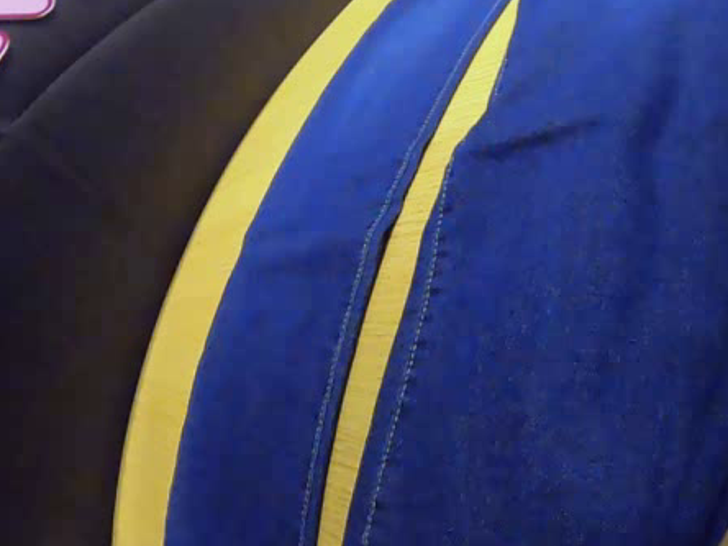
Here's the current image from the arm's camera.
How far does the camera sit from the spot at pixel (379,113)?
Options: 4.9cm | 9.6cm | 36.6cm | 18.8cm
36.6cm
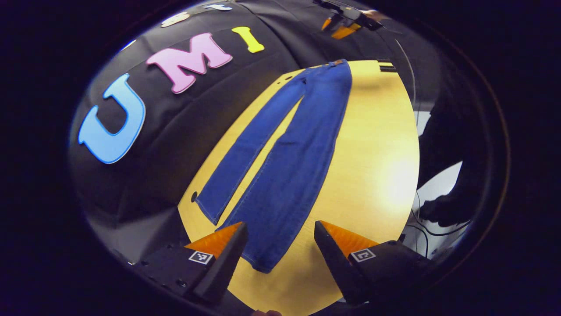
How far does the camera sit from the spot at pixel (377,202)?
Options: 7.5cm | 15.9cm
15.9cm
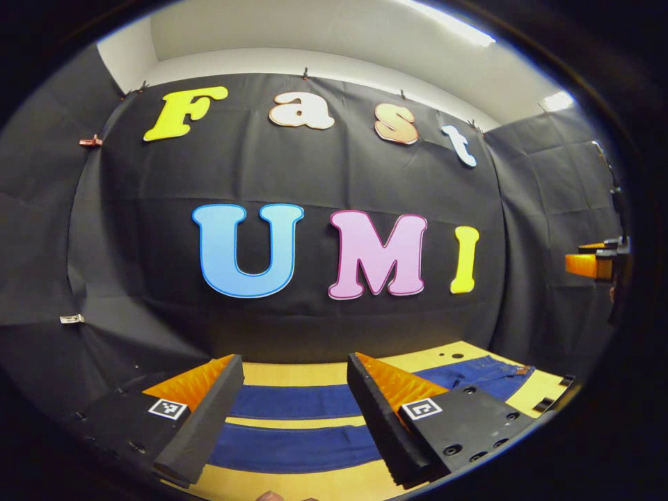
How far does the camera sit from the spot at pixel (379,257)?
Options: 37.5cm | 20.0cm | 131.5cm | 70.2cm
70.2cm
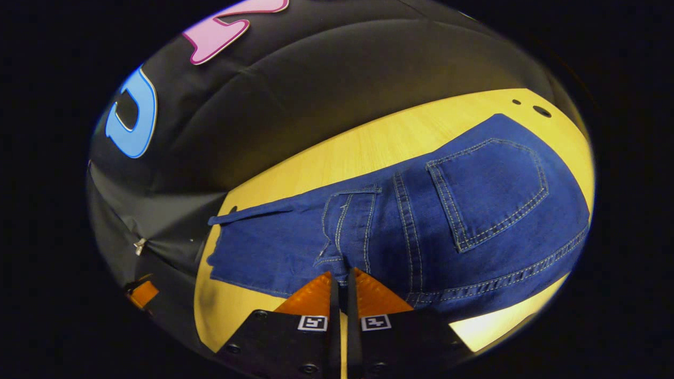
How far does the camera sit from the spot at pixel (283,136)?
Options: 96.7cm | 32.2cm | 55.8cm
32.2cm
